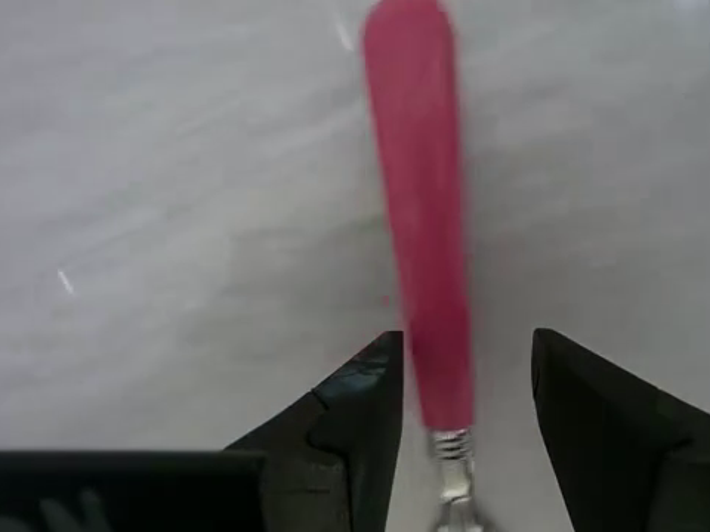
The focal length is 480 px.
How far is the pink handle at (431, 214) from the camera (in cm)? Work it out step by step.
Actual span ≈ 1.6 cm
Edge pixels: (389, 217), (460, 212)
Span in the image = √((460 − 389)² + (217 − 212)²) = 71 px
Depth = focal length × actual span ÷ span in the image = 480 × 1.6 ÷ 71 = 10.8 cm
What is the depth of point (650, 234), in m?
0.111
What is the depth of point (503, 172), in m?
0.108
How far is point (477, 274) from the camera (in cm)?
11.3
